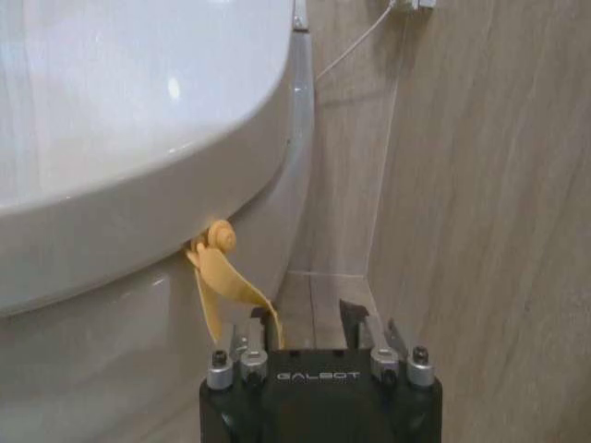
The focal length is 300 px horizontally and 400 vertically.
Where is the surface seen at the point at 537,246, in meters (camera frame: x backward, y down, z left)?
(-0.360, 0.019, -0.290)

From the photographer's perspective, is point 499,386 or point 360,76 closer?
point 499,386

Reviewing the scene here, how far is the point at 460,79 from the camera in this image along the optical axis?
21.61 inches

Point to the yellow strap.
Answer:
(223, 281)

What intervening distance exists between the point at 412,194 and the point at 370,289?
0.266 meters

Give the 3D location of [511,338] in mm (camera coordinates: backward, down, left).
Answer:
(-389, 110, -278)

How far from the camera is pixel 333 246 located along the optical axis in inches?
33.85

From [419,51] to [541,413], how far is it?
61.6 cm

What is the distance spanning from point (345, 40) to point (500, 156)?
0.438 metres

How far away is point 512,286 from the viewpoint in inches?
15.50

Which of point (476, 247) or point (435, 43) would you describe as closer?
point (476, 247)

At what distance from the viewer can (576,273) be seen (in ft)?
1.020

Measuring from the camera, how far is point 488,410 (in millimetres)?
417

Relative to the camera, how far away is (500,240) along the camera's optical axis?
0.420m

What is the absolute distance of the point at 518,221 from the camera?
0.391m

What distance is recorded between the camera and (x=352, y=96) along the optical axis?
2.493 ft

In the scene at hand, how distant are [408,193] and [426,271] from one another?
17.0 cm
